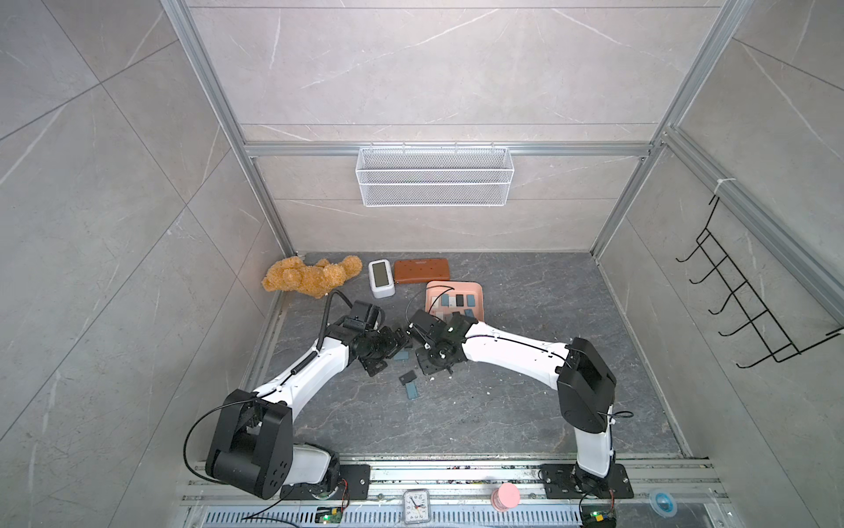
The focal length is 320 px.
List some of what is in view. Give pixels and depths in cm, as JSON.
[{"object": "brown teddy bear", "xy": [318, 280], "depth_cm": 100.7}, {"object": "pink round cap", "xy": [507, 496], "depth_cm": 65.3}, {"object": "brown leather case", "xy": [405, 271], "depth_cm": 114.8}]
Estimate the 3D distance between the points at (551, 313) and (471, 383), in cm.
37.5
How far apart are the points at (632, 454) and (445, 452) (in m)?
0.470
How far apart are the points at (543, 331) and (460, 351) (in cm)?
51.8
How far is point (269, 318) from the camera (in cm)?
111.2
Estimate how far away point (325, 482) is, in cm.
65.2
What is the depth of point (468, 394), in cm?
88.9
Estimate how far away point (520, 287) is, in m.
1.132
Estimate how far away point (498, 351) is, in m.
0.556
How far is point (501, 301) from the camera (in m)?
1.095
